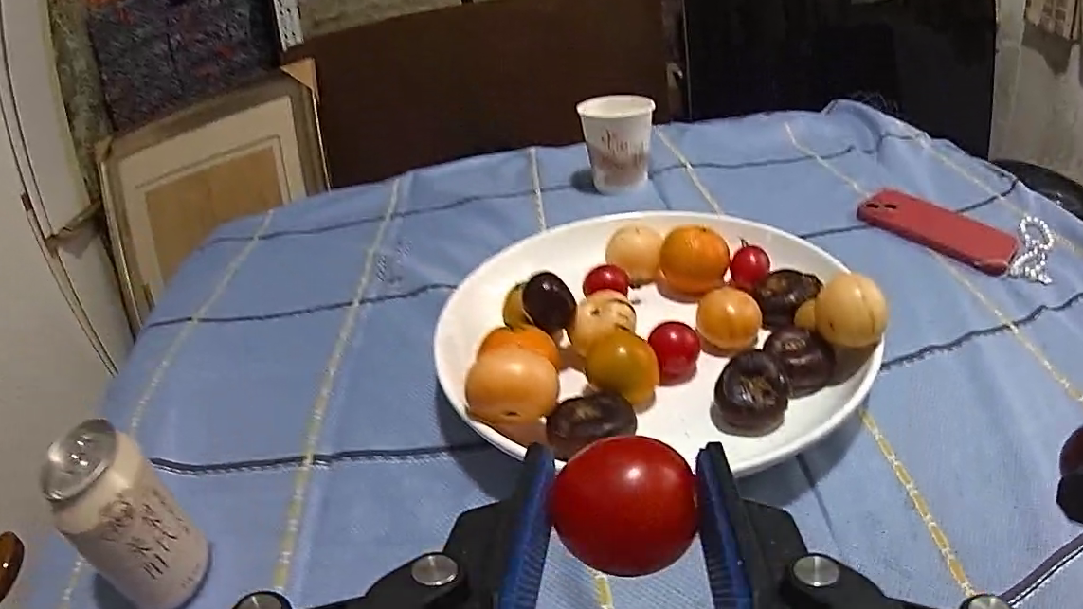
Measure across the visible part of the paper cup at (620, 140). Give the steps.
True size ≈ 5.9 cm
Edge pixels: (588, 148), (650, 134)
Size in the image = √((650 − 588)² + (148 − 134)²) = 64 px
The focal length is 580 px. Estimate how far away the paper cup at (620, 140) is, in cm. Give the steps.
Depth = focal length × true size / size in the image = 580 × 5.9 / 64 = 53.5 cm
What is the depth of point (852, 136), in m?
0.658
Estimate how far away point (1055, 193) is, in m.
1.221
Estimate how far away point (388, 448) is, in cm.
29.8
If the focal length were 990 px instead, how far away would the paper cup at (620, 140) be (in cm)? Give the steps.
Depth = focal length × true size / size in the image = 990 × 5.9 / 64 = 91.3 cm
